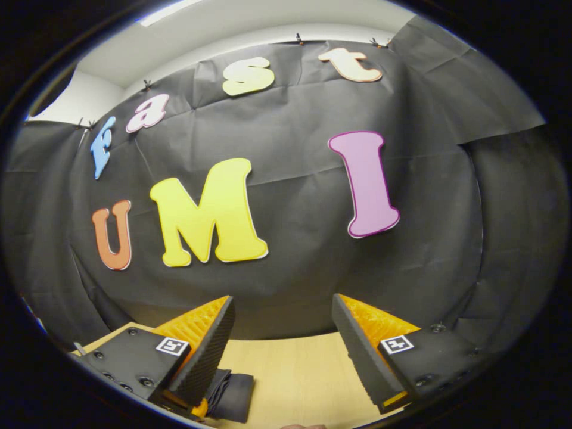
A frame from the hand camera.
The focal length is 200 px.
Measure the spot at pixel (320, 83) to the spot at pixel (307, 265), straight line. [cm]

It's about 67 cm.

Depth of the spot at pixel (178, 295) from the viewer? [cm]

51 cm.

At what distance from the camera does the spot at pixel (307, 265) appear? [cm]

That's 48 cm.

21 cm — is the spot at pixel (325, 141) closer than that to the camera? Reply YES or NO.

NO

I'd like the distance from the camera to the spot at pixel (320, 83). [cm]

Estimated at 51 cm.

